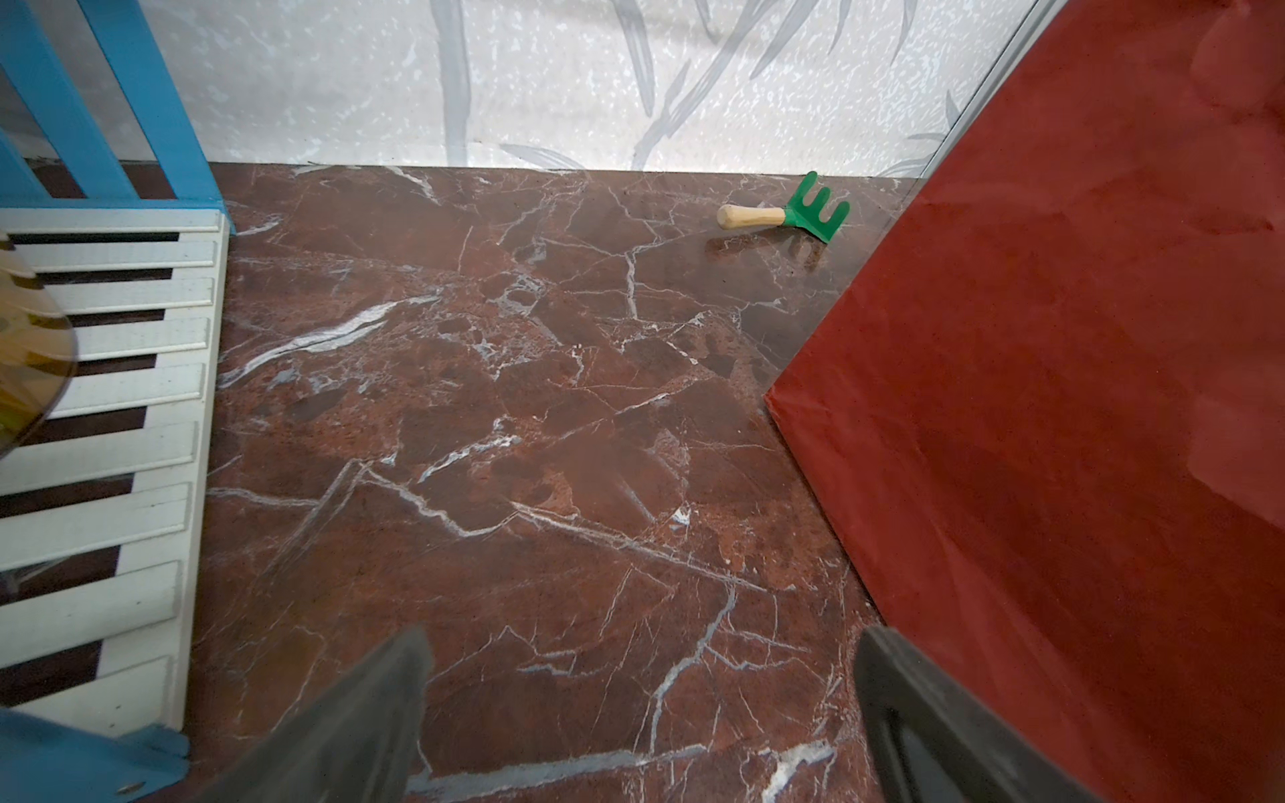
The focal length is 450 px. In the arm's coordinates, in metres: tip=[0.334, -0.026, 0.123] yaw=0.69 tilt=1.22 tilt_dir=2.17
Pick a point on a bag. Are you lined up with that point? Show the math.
Bag: at (1042, 416)
Where the gripper would land if lowered straight down: (574, 741)
Error right in the image ~ 0.158 m
Error up in the image ~ 0.085 m
Image right, in the arm's axes = (cos(yaw), sin(yaw)) = (cos(0.69), sin(0.69)) = (0.771, 0.637)
Image up, in the arm's axes = (-sin(yaw), cos(yaw)) = (-0.637, 0.771)
Move = error right * image right + error up * image up = 0.158 * (0.771, 0.637) + 0.085 * (-0.637, 0.771) = (0.068, 0.166) m
Goal = tip + move = (0.334, -0.026) + (0.068, 0.166) = (0.402, 0.140) m
Length of the move = sqrt(0.068**2 + 0.166**2) = 0.179 m
Lined up (within 0.02 m)? 0.179 >= 0.02, so no
